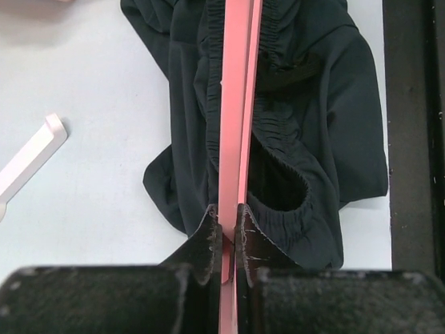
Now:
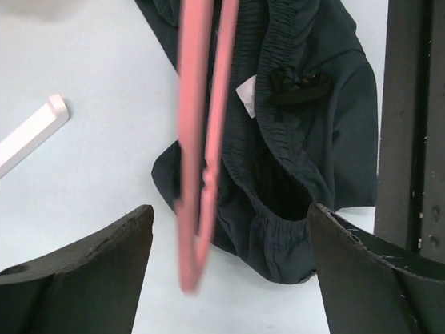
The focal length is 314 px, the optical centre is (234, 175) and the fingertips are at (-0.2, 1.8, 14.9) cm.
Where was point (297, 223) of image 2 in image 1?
[290, 213]
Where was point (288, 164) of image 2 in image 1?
[280, 154]
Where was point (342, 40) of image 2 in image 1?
[331, 17]
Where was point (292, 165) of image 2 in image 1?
[285, 156]
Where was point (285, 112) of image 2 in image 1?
[275, 101]
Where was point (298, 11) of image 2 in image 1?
out of view
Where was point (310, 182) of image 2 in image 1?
[309, 173]
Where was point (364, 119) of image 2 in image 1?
[363, 98]
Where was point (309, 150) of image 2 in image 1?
[305, 139]
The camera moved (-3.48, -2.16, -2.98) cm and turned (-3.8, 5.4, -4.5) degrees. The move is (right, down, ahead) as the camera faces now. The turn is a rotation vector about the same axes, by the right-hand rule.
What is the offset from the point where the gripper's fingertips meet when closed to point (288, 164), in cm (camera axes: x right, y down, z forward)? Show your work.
In image 1: (280, 154)
Lens distortion: small
Corrected for the turn = (280, 154) rotated by (3.8, -5.4, 4.5) degrees = (253, 136)
Shift in x = 253 - 288 = -35 px
Pixels from centre = 253 - 234 = 19 px
Depth = (focal length · move right - pixels from centre · move ahead) / shift = (314 · (-3.48) - 19 · (-2.98)) / (-35) = (-1092.72 - (-56.62)) / (-35) = -1036.1 / (-35) = 29.6 cm
Right of the camera = (x - centre x) · depth / focal length = (288 - 234) · 29.6 / 314 = 5.1 cm
Down from the camera = (y - centre y) · depth / focal length = (164 - 175) · 29.6 / 314 = -1.0 cm
Offset = (right, down, depth) - fingertips = (5.1, -1.0, 29.6) - (-0.2, 1.8, 14.9) = (5.3, -2.8, 14.7) cm
Is that point where the fingertips would close? no
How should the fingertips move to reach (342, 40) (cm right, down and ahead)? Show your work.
In image 1: (331, 17)
Lens distortion: small
Corrected for the turn = (331, 17) rotated by (3.8, -5.4, 4.5) degrees = (315, 2)
Shift in y = 2 - 40 = -38 px
Pixels from centre = 2 - 175 = -173 px
Depth = (focal length · move down - pixels from centre · move ahead) / shift = (314 · (-2.16) - (-173) · (-2.98)) / (-38) = (-678.24 - 515.54) / (-38) = -1193.78 / (-38) = 31.4 cm
Right of the camera ≈ 10.9 cm
Down from the camera ≈ -13.6 cm
Offset = (right, down, depth) - fingertips = (10.9, -13.6, 31.4) - (-0.2, 1.8, 14.9) = (11.1, -15.4, 16.5) cm
Is that point where the fingertips would close? no
